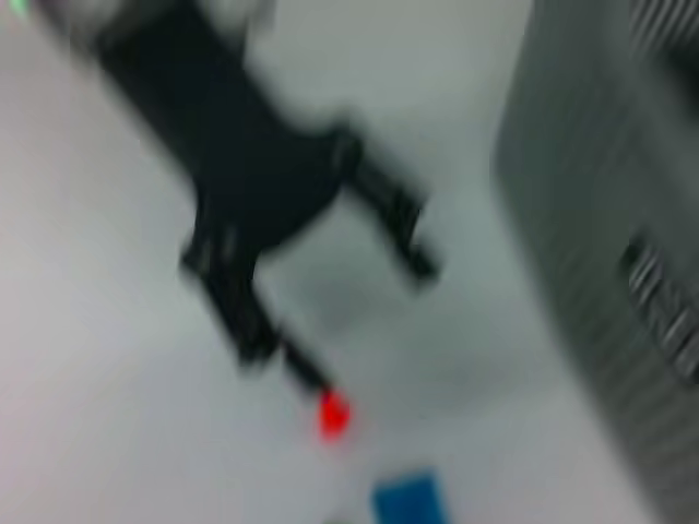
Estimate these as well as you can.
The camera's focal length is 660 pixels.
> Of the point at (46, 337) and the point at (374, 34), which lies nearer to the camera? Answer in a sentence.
It looks like the point at (46, 337) is nearer.
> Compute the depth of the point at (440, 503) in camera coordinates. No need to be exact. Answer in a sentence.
It's about 31 centimetres away.
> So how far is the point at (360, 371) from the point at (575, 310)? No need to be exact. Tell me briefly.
Around 11 centimetres, point to point.
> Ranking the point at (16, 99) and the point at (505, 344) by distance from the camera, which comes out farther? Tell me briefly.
the point at (16, 99)
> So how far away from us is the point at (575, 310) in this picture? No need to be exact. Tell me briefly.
Looks like 33 centimetres.
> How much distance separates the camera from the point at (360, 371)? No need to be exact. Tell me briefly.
About 34 centimetres.
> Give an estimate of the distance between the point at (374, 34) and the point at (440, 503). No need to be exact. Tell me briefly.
Somewhere around 29 centimetres.
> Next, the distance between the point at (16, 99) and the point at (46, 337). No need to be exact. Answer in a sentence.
That's roughly 16 centimetres.
